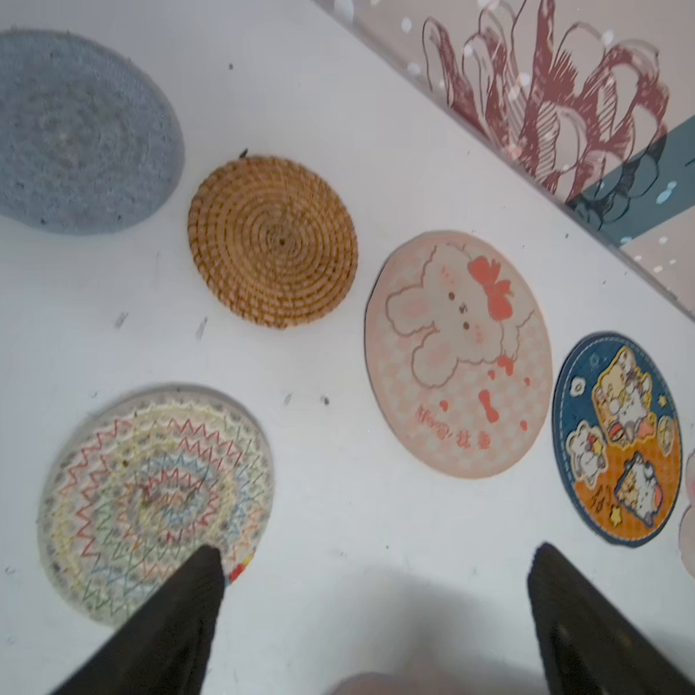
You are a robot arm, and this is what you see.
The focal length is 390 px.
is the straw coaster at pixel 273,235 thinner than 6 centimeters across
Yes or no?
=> no
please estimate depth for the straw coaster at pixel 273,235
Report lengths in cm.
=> 25.0 centimeters
